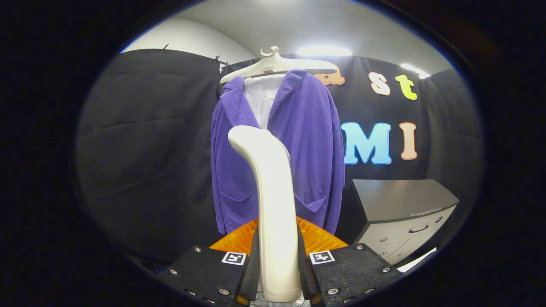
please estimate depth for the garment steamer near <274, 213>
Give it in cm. 10.0cm
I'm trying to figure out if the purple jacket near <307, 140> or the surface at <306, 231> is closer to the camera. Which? The surface at <306, 231>
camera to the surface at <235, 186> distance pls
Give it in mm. 366mm
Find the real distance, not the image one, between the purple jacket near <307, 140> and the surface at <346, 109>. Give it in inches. 26.6in
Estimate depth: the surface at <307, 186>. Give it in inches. 12.7in
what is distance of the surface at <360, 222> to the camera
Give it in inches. 12.3in
